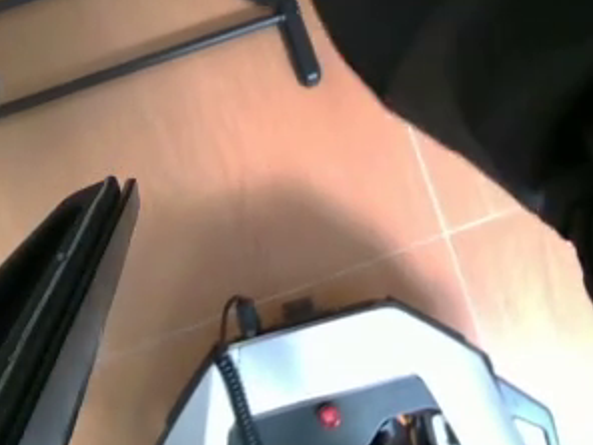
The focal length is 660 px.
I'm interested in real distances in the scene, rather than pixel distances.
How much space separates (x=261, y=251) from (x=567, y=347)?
567 mm

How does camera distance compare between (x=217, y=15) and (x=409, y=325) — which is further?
(x=217, y=15)

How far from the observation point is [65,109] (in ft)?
3.570

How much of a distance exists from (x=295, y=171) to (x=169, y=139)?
0.215 metres

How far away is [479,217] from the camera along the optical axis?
1.134m

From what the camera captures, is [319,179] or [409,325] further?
[319,179]

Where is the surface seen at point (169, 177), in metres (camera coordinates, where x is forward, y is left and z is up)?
(1.100, 0.211, 0.075)

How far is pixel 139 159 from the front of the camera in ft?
3.597

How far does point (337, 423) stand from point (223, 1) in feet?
2.291

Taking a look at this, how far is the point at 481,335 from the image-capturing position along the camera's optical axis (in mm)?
1134

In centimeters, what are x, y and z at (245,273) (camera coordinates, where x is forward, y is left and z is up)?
(110.8, 8.6, -8.5)

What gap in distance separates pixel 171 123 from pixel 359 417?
562 millimetres

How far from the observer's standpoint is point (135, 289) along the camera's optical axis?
1.096 metres

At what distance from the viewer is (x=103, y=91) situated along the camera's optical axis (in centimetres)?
109.2

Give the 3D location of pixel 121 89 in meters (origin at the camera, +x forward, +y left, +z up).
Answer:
(1.094, 0.289, 0.220)

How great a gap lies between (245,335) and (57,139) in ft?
1.565

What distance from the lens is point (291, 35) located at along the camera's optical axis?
3.548 ft

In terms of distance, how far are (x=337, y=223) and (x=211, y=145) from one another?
0.814 ft

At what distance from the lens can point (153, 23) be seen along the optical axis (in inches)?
43.08

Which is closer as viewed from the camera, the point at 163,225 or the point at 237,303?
the point at 237,303

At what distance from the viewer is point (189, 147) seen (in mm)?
1102
